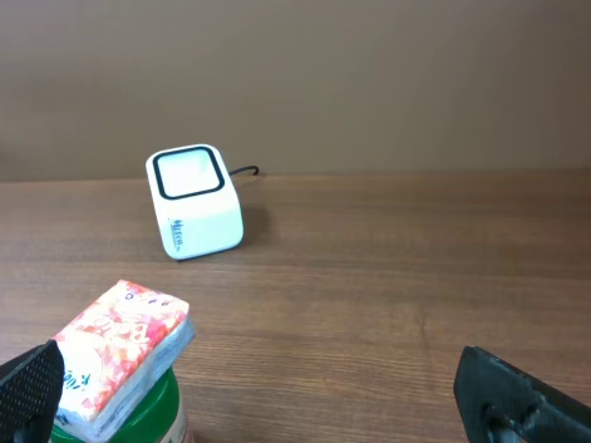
Is the white cube scanner more than 18 cm wide from edge to edge?
(A) Yes
(B) No

B

Is the green-lidded jar a place that the white cube scanner reaches by moving closer to the camera or farther from the camera?
(A) farther
(B) closer

B

quick one: in the image, would the red-and-white tissue pack go down or up to get to the white cube scanner?
(A) down
(B) up

B

What displacement of the green-lidded jar at (149, 412), in camera-frame left/right, up/down and forward/back, would make it coincide with the red-and-white tissue pack at (118, 346)?
(A) left: 1.4 cm, then down: 3.1 cm, then back: 0.2 cm
(B) left: 1.4 cm, then up: 3.1 cm, then back: 0.2 cm

B

Camera stays still; the white cube scanner moves. Right or left to be horizontally centred?
(A) right
(B) left

A

